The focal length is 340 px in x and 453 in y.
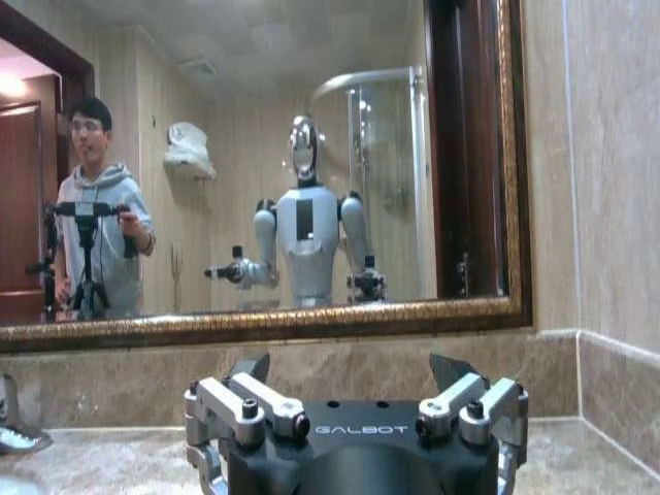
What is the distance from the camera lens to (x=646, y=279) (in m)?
0.479

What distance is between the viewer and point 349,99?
2.401m

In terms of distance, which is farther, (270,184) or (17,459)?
(270,184)

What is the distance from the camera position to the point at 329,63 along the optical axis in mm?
2766

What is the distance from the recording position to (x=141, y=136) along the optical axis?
224.5cm

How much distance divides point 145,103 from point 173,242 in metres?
0.773

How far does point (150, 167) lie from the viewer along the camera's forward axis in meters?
2.321

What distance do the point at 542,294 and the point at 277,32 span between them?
2.402 meters

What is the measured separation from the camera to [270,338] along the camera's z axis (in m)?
0.685

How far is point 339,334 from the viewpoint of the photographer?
0.671m

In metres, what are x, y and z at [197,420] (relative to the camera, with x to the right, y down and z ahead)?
(-0.064, 0.058, 0.156)

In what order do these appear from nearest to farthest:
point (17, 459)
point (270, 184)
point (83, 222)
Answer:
point (17, 459), point (83, 222), point (270, 184)

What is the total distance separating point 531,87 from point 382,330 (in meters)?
0.462

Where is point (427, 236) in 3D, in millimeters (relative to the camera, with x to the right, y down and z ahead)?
(607, -85, 2184)

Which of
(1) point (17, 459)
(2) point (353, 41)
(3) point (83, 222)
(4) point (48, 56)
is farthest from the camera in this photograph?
(2) point (353, 41)

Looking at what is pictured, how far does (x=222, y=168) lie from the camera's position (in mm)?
3127

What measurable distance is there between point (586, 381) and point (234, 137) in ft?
9.789

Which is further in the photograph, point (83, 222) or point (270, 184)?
point (270, 184)

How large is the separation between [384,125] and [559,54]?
2060mm

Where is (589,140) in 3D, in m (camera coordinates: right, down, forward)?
(0.448, -0.149, 0.584)

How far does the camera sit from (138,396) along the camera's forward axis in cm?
70.8

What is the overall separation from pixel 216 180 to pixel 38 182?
1.317m

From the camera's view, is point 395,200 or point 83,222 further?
point 395,200
